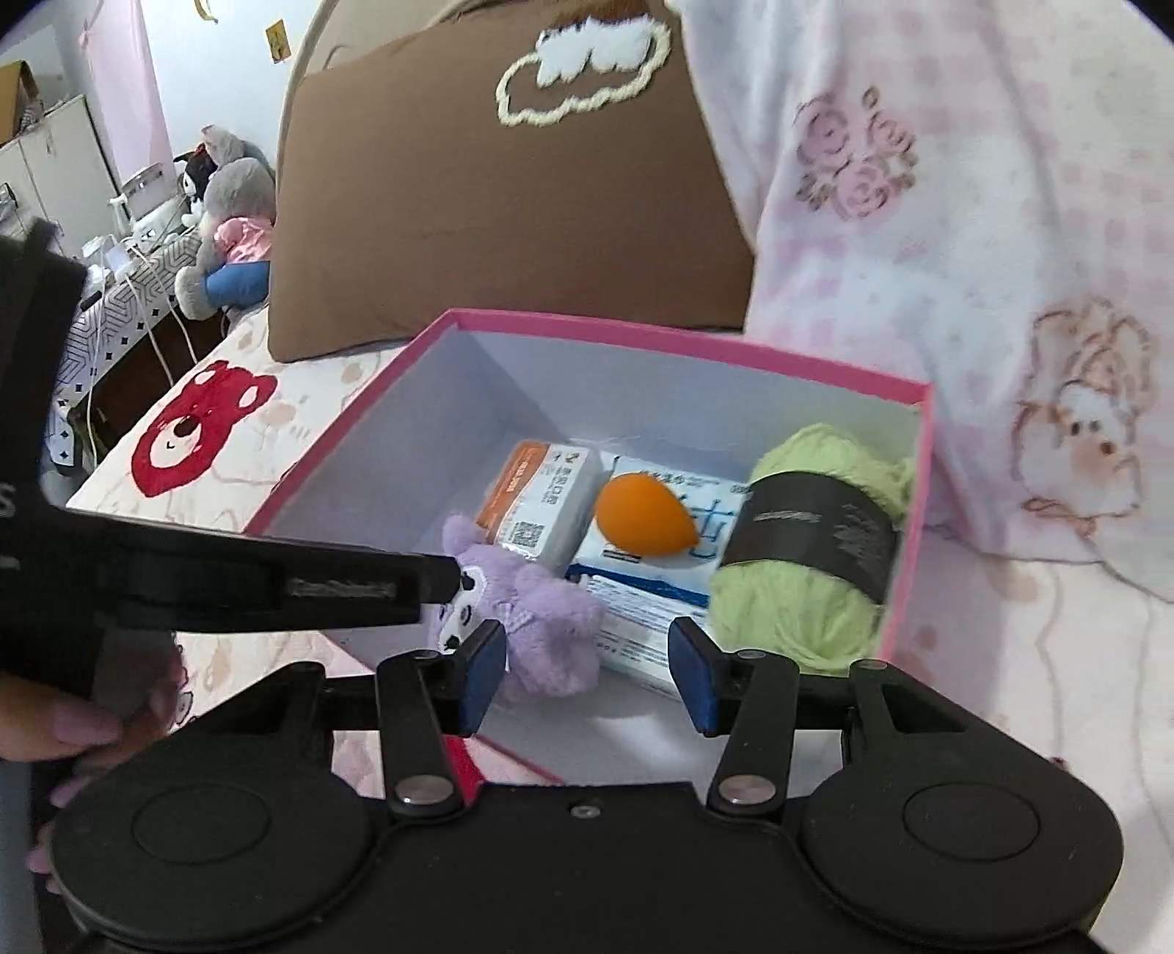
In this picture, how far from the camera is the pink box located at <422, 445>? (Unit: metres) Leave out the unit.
0.34
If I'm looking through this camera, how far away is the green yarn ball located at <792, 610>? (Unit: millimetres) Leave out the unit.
190
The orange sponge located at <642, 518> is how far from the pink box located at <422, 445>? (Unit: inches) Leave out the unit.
6
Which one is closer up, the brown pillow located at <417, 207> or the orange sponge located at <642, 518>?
orange sponge
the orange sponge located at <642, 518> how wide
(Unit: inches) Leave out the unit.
2
